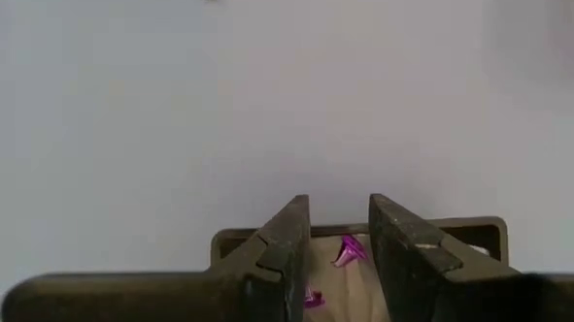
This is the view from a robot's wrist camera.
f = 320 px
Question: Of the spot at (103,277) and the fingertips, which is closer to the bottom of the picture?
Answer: The spot at (103,277).

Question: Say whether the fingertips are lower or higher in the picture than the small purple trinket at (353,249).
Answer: Higher.

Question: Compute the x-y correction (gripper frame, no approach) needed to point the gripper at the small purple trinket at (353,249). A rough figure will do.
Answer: Right by 0.02 m; down by 0.07 m.

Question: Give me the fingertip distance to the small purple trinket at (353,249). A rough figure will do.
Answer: Approximately 0.10 m.

